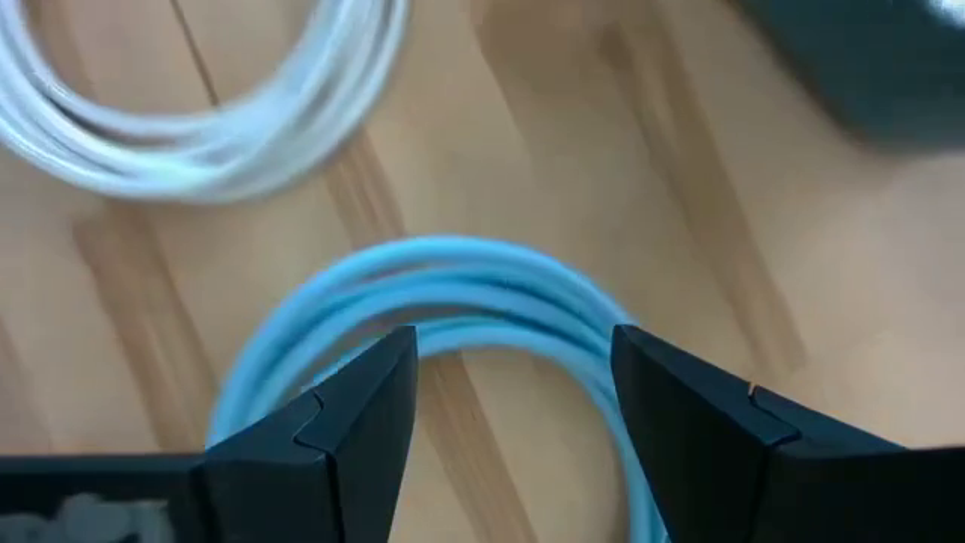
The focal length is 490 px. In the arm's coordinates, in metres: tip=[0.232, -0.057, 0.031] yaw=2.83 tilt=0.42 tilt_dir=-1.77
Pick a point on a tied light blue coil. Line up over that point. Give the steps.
Tied light blue coil: at (534, 308)
Going straight down, the gripper lands at: (521, 338)
Offset right in the picture ≈ 0.003 m
Offset up in the picture ≈ 0.009 m
Picture right, in the arm's axes = (cos(yaw), sin(yaw)) = (cos(2.83), sin(2.83)) = (-0.952, 0.307)
Picture up, in the arm's axes = (-sin(yaw), cos(yaw)) = (-0.307, -0.952)
Move = offset right · picture right + offset up · picture up = 0.003 · (-0.952, 0.307) + 0.009 · (-0.307, -0.952) = (-0.006, -0.008) m
Target = tip + move = (0.232, -0.057) + (-0.006, -0.008) = (0.226, -0.065) m
Length of the move = √((-0.006)² + (-0.008)²) = 0.010 m
Already lined up (within 0.02 m)? 0.010 < 0.02, so yes
